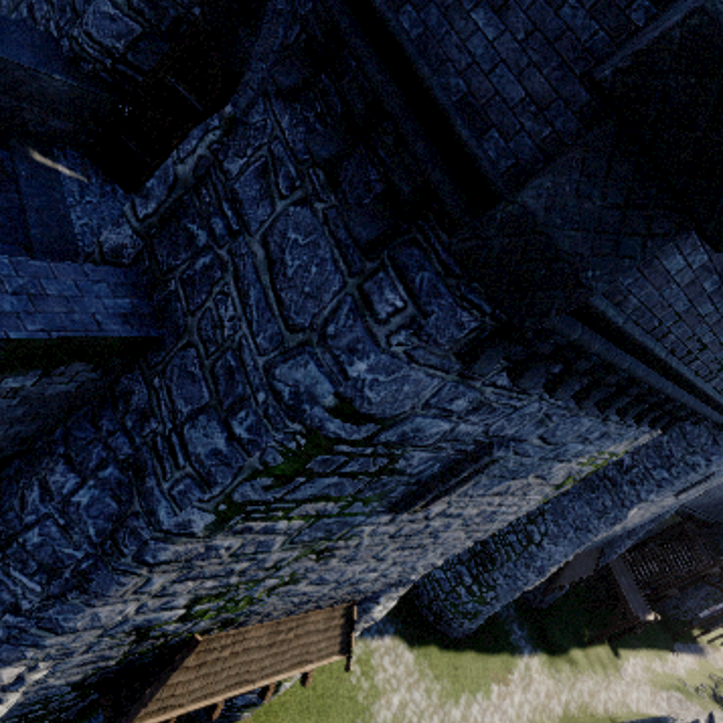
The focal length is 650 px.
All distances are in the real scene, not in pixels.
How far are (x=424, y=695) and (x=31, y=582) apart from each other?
18975 mm

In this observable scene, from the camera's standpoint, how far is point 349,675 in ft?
68.6

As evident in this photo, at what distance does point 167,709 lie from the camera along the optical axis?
1113 centimetres

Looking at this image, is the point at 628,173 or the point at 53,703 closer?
the point at 628,173

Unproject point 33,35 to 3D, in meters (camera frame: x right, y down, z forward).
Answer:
(-4.15, -4.18, 8.84)

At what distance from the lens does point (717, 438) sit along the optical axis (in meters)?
21.0

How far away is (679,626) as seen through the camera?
4626 centimetres

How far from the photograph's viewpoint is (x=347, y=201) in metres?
5.85

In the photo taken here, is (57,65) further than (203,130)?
Yes

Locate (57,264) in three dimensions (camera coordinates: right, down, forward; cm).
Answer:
(-293, -95, 670)

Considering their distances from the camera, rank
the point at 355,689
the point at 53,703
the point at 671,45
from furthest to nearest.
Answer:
the point at 355,689 > the point at 53,703 > the point at 671,45

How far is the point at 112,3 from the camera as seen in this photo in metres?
8.67

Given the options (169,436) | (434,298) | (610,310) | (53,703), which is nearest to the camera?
(610,310)

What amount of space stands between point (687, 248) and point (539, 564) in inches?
847

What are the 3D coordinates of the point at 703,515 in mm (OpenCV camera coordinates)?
(21989, 9871, 39331)

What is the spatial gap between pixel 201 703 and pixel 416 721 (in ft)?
41.8

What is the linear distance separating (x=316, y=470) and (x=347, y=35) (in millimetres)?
4136

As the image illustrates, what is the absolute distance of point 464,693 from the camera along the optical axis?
2451cm

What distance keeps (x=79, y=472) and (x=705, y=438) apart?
67.2 feet

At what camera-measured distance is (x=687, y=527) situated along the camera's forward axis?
132ft

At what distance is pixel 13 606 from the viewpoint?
7651mm

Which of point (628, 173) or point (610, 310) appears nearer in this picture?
point (628, 173)

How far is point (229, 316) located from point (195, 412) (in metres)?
1.01
